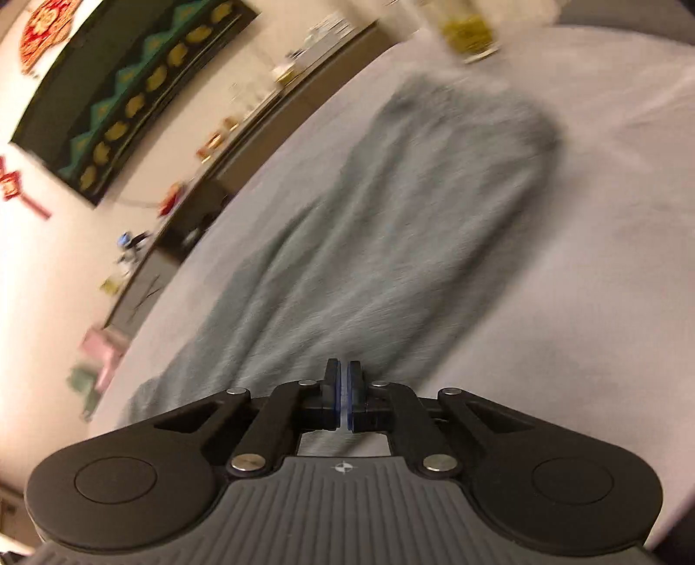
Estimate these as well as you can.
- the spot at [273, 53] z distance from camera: 1.48 metres
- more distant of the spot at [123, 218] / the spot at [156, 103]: The spot at [123, 218]
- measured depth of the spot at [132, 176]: 1.50 metres
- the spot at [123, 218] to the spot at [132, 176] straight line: 0.27 metres
